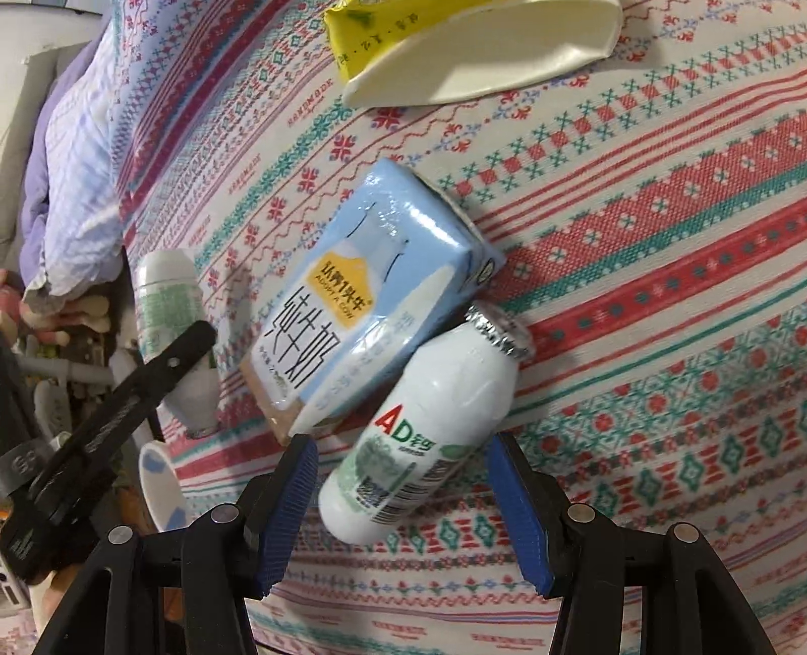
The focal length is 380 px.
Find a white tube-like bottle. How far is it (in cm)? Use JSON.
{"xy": [455, 390], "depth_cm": 11.1}
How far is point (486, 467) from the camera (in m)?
0.14
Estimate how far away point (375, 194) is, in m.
0.12
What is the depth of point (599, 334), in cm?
12.0
